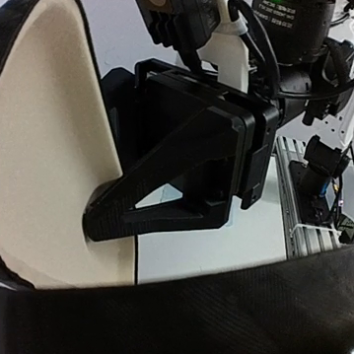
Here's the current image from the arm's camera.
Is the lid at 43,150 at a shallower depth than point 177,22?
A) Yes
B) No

A

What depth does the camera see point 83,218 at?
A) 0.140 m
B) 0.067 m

A

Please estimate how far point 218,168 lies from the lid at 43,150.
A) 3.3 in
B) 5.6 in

A

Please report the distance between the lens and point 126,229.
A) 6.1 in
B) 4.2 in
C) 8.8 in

A

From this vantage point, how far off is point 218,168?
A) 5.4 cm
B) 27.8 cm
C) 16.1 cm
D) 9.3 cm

C

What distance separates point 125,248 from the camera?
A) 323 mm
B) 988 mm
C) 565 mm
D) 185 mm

D

